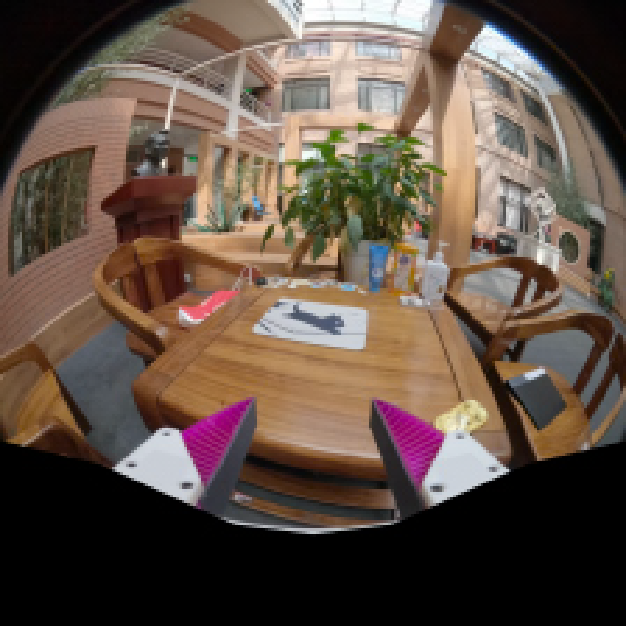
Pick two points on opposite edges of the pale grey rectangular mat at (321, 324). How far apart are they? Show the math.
Real span ≈ 26.2 cm
Endpoints: (262, 316), (365, 330)
Span in pixels = √((365 − 262)² + (330 − 316)²) = 104 px
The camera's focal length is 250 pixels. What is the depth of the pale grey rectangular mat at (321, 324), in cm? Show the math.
Distance from the camera = focal length × real span / span in pixels = 250 × 26.2 / 104 = 63.0 cm
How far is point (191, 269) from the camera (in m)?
2.383
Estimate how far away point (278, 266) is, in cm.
192.0
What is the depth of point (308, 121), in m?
3.983
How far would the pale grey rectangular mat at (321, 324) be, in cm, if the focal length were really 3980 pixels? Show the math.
Distance from the camera = focal length × real span / span in pixels = 3980 × 26.2 / 104 = 1002.7 cm
